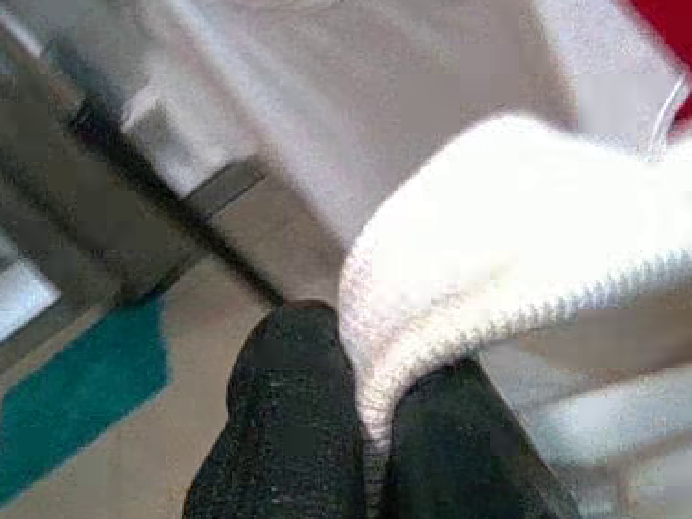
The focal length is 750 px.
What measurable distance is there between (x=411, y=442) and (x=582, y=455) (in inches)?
1.13

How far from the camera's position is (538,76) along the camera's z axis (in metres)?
0.471

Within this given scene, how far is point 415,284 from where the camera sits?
0.079 m

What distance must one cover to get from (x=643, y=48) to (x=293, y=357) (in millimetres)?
471

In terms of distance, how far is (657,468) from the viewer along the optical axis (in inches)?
3.35

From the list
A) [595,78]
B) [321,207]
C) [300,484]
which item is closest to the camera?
[300,484]

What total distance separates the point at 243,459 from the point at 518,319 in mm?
29

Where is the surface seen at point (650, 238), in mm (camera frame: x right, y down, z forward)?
(29, -2, 76)

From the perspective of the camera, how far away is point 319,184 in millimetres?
660

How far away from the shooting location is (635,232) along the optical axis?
7.7cm

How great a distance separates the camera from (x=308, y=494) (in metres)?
0.061

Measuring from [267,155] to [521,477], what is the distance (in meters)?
0.602

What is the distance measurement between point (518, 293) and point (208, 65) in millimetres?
530

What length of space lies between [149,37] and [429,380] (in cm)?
57.0

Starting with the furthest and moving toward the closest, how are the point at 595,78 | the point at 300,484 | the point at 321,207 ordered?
the point at 321,207
the point at 595,78
the point at 300,484

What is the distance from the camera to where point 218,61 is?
560 mm

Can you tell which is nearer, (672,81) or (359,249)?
(359,249)

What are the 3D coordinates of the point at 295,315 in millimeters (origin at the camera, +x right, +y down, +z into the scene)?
(-6, 6, 80)

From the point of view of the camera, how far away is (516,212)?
0.084 m

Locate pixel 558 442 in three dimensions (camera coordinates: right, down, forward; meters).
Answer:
(0.024, 0.021, 0.086)

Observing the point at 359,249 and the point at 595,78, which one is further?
the point at 595,78

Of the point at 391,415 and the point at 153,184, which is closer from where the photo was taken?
the point at 391,415

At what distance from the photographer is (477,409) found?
0.068 m
